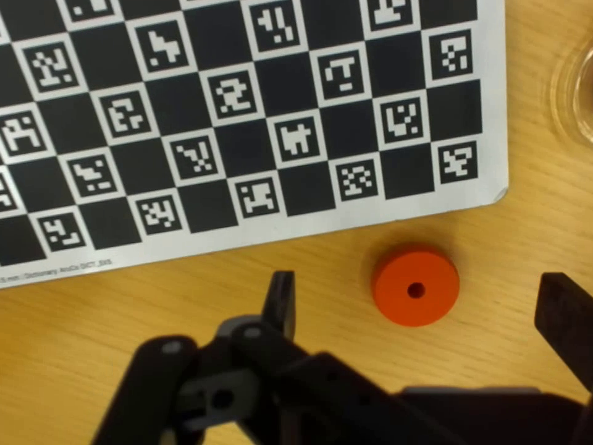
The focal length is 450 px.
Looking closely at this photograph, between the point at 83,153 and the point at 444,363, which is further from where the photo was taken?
the point at 444,363

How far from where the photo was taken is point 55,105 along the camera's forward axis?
0.172m

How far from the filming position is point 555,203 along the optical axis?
18.5 centimetres

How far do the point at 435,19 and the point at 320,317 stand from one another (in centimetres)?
13.1

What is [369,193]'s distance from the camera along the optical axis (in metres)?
0.179

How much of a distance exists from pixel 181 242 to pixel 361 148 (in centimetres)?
8.3

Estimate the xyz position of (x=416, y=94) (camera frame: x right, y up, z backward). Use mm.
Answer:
(44, 47, -165)

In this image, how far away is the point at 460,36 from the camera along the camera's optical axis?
157 millimetres

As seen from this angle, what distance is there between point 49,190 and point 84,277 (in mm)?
42

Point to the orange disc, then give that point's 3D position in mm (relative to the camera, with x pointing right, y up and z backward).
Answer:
(416, 287), at (52, -28, -193)

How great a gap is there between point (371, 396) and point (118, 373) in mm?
171

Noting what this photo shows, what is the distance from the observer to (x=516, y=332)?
20.4cm

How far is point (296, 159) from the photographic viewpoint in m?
0.176

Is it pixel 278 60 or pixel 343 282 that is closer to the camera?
pixel 278 60

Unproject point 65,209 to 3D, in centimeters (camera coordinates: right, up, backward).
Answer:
(-9.0, 0.5, -18.7)

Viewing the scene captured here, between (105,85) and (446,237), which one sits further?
(446,237)

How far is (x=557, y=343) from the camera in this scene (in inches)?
5.49

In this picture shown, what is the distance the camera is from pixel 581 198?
0.184 meters
